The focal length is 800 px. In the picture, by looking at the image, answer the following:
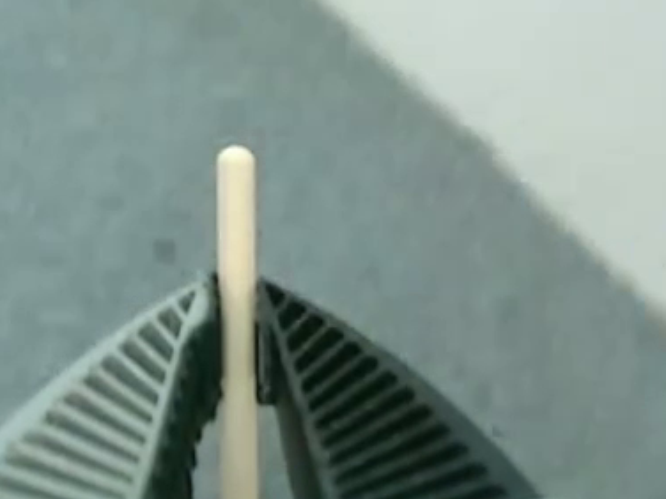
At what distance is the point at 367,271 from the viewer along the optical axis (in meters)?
0.316

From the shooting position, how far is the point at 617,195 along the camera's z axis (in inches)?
15.79

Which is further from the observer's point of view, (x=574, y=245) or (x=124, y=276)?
(x=574, y=245)

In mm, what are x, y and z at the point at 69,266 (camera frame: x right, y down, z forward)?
(-84, 5, 255)

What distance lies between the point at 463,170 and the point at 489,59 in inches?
2.56

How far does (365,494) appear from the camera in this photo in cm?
8.8

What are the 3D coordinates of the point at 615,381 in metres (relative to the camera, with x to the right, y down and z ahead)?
(0.122, 0.056, 0.354)

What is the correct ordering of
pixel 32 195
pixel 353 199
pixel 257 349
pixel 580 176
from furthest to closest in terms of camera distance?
pixel 580 176, pixel 353 199, pixel 32 195, pixel 257 349

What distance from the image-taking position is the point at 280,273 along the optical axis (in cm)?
29.4

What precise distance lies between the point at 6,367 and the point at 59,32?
5.28 inches

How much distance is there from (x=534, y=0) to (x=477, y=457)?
324mm

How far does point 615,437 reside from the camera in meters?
0.338

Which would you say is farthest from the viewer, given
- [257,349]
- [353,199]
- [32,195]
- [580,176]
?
[580,176]

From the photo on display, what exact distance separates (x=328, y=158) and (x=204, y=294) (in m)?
0.217

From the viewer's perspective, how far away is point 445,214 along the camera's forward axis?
13.90 inches

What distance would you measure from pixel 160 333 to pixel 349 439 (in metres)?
0.033

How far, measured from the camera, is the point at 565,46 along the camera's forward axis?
14.81 inches

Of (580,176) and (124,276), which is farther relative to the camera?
(580,176)

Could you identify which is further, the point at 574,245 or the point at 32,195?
the point at 574,245

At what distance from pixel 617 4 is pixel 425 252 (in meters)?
0.145

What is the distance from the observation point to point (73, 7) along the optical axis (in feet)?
1.007

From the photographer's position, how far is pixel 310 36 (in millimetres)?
371

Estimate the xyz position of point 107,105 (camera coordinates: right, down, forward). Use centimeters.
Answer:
(-8.4, -5.3, 29.2)
